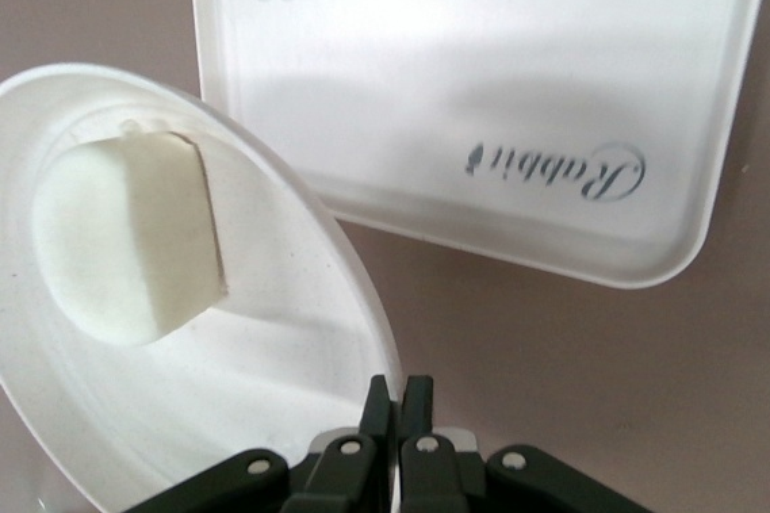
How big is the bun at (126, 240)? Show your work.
Actual size ≈ 5.9 cm
Edges: (102, 141), (152, 342)
Size in the image = √((152 − 102)² + (342 − 141)²) = 207 px
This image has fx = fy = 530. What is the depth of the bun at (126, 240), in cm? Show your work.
Depth = focal length × actual size / size in the image = 530 × 5.9 / 207 = 15.1 cm
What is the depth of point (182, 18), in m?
0.351
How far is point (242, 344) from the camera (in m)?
0.185
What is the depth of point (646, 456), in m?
0.268
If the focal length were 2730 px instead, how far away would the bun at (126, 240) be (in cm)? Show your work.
Depth = focal length × actual size / size in the image = 2730 × 5.9 / 207 = 77.8 cm
